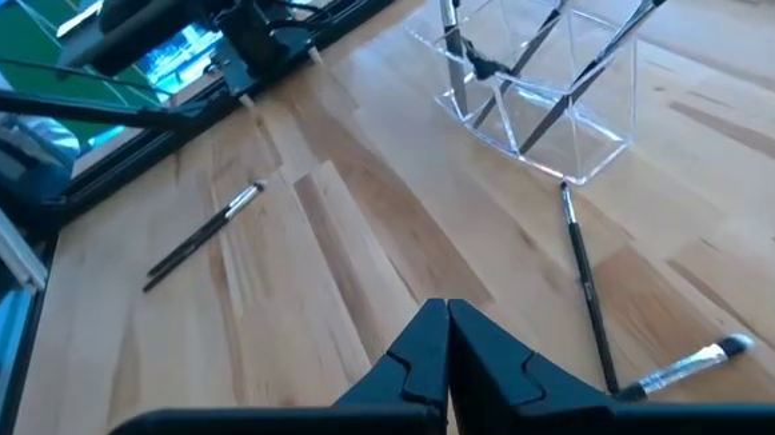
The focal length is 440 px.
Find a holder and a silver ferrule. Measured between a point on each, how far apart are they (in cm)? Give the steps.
Holder: pixel (502, 95), depth ≈ 36.6 cm
Silver ferrule: pixel (710, 355), depth ≈ 20.1 cm
Gap in the image plane ≈ 18.7 cm
Depth gap = 36.6 − 20.1 = 16.5 cm
Straight-line distance = √(gap in the image plane² + depth gap²) = √(18.7² + 16.5²) = 24.9 cm
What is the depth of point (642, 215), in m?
0.258
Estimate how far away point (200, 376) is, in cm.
32.0
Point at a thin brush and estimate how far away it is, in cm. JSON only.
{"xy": [736, 344], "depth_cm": 19.9}
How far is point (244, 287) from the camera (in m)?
0.357
